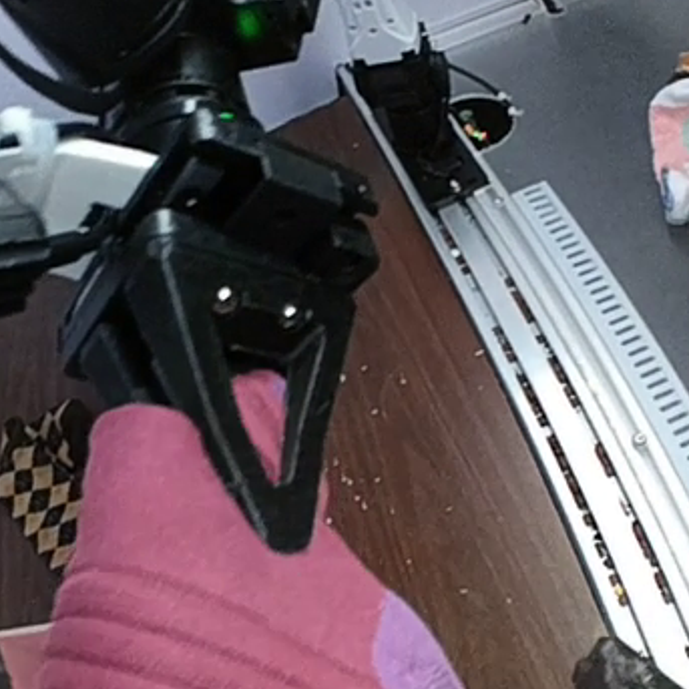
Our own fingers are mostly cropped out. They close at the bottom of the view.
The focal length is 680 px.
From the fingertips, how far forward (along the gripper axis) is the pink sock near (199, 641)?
About 16 millimeters
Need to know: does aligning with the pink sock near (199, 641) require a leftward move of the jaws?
Yes
